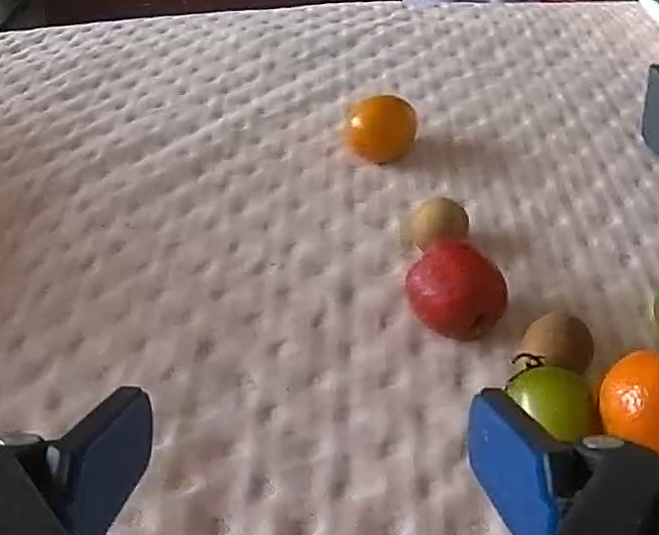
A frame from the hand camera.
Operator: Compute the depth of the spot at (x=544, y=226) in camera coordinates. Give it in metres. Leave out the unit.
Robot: 0.326
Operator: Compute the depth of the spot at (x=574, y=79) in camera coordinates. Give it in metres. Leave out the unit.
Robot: 0.438
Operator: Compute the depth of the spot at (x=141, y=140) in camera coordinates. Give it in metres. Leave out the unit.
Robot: 0.399
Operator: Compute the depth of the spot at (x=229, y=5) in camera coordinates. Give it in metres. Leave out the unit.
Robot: 1.772
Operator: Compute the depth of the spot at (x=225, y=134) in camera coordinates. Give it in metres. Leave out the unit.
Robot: 0.399
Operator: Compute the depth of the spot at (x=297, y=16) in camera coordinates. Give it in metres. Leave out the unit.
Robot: 0.531
